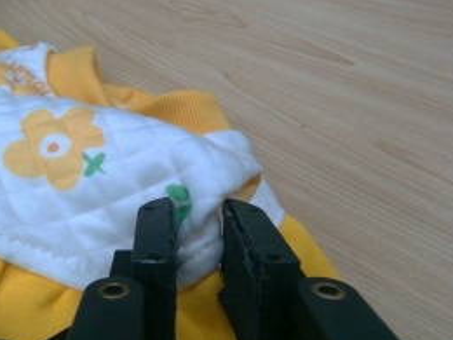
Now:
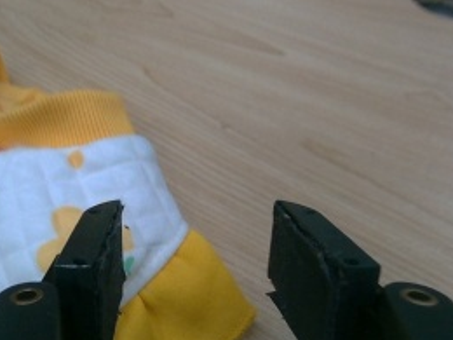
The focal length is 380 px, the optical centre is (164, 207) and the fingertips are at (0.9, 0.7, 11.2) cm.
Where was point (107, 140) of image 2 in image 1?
[211, 134]
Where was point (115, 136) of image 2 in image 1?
[217, 131]
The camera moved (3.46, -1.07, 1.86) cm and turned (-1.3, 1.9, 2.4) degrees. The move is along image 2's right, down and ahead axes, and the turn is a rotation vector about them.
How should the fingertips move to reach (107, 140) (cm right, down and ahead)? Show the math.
In image 1: (211, 134)
Lens distortion: small
Corrected for the turn = (211, 134) rotated by (1.3, -1.9, -2.4) degrees = (195, 124)
Disparity in x = 195 - 107 = 88 px
Pixels from centre = 195 - 164 = 31 px
Depth = (focal length * move right - pixels from centre * move ahead) / disparity = (380 * 3.46 - 31 * 1.86) / 88 = (1314.8 - 57.66) / 88 = 1257.14 / 88 = 14.3 cm
Right of the camera = (x - centre x) * depth / focal length = (107 - 164) * 14.3 / 380 = -2.1 cm
Down from the camera = (y - centre y) * depth / focal length = (140 - 207) * 14.3 / 380 = -2.5 cm
From the fingertips = (right, down, depth) - fingertips = (-2.1, -2.5, 14.3) - (0.9, 0.7, 11.2) = (-3.0, -3.2, 3.1) cm
If I closed now, would that point be between the fingertips? no
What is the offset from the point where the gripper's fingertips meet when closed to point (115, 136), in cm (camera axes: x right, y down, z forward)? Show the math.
In image 1: (217, 131)
Lens distortion: small
Corrected for the turn = (217, 131) rotated by (1.3, -1.9, -2.4) degrees = (201, 120)
Disparity in x = 201 - 115 = 86 px
Pixels from centre = 201 - 164 = 37 px
Depth = (focal length * move right - pixels from centre * move ahead) / disparity = (380 * 3.46 - 37 * 1.86) / 86 = (1314.8 - 68.82) / 86 = 1245.98 / 86 = 14.5 cm
Right of the camera = (x - centre x) * depth / focal length = (115 - 164) * 14.5 / 380 = -1.9 cm
Down from the camera = (y - centre y) * depth / focal length = (136 - 207) * 14.5 / 380 = -2.7 cm
From the fingertips = (right, down, depth) - fingertips = (-1.9, -2.7, 14.5) - (0.9, 0.7, 11.2) = (-2.8, -3.4, 3.3) cm
If I closed now, would that point be between the fingertips? no
